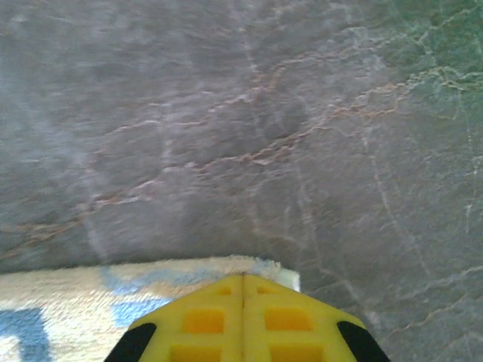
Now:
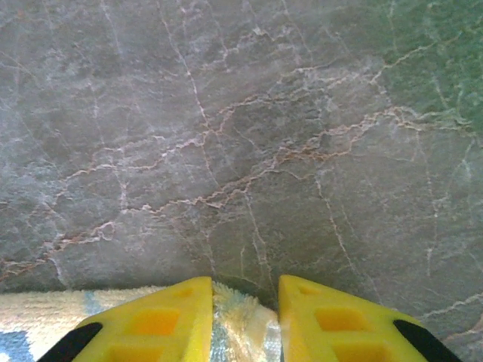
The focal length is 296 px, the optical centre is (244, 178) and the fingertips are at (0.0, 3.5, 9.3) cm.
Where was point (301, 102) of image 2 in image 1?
[351, 60]
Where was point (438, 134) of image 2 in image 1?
[478, 93]
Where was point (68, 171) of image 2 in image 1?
[109, 127]
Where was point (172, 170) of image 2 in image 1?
[219, 127]
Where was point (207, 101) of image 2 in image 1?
[258, 57]
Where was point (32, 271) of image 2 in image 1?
[61, 235]
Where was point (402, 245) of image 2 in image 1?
[443, 202]
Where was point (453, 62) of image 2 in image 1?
out of view
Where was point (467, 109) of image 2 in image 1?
out of view
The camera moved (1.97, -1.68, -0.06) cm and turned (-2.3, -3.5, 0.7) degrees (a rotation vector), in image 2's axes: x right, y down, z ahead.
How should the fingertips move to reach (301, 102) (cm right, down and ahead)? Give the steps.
Same point in image 1: (351, 60)
Lens distortion: small
Corrected for the turn = (351, 60) rotated by (2.3, 3.5, -0.7) degrees = (372, 41)
Disparity in x = 372 − 301 = 71 px
Pixels from centre = 372 − 244 = 128 px
Depth = (focal length × move right − pixels from centre × move ahead) / disparity = (296 × 1.97 − 128 × (-0.06)) / 71 = (583.12 − (-7.68)) / 71 = 590.8 / 71 = 8.3 cm
Right of the camera = (x − centre x) × depth / focal length = (301 − 244) × 8.3 / 296 = 1.6 cm
Down from the camera = (y − centre y) × depth / focal length = (102 − 178) × 8.3 / 296 = -2.1 cm
From the fingertips = (right, down, depth) − fingertips = (1.6, -2.1, 8.3) − (0.0, 3.5, 9.3) = (1.6, -5.6, -1.0) cm
Between the fingers? no
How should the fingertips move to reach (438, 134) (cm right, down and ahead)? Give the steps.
Same point in image 1: (478, 93)
Lens distortion: small
Corrected for the turn = (478, 93) rotated by (2.3, 3.5, -0.7) degrees = (511, 72)
Disparity in x = 511 − 438 = 73 px
Pixels from centre = 511 − 244 = 267 px
Depth = (focal length × move right − pixels from centre × move ahead) / disparity = (296 × 1.97 − 267 × (-0.06)) / 73 = (583.12 − (-16.02)) / 73 = 599.14 / 73 = 8.2 cm
Right of the camera = (x − centre x) × depth / focal length = (438 − 244) × 8.2 / 296 = 5.4 cm
Down from the camera = (y − centre y) × depth / focal length = (134 − 178) × 8.2 / 296 = -1.2 cm
From the fingertips = (right, down, depth) − fingertips = (5.4, -1.2, 8.2) − (0.0, 3.5, 9.3) = (5.4, -4.7, -1.1) cm
Between the fingers? no
